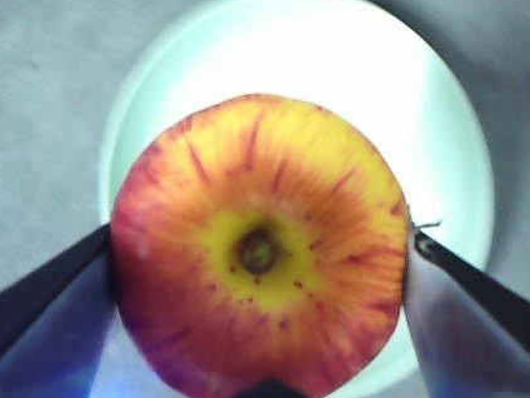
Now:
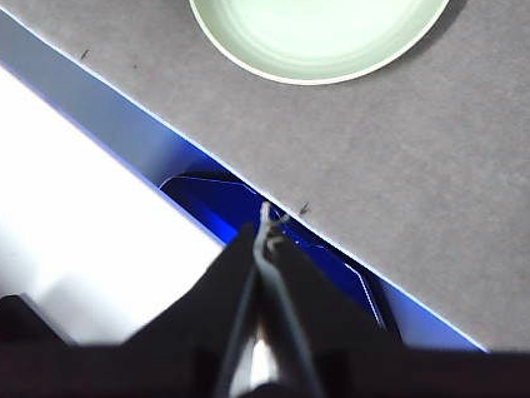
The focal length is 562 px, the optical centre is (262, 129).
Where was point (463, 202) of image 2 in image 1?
out of view
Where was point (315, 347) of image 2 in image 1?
on the gripper
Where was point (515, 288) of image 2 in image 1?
out of view
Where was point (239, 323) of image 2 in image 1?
on the gripper
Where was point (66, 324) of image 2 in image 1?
out of view
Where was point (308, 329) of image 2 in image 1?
on the gripper
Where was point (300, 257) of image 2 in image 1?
on the gripper
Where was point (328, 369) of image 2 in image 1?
on the gripper
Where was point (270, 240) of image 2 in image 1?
on the gripper
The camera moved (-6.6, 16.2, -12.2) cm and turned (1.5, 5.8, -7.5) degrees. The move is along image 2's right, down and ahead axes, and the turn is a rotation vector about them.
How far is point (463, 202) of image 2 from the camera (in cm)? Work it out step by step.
Match in image 1: out of view, so can't triangulate
Depth by eye ≈ 37.1 cm
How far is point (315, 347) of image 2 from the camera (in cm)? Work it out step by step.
Match in image 1: it moves with the camera, so can't triangulate
Depth by eye ≈ 7.9 cm
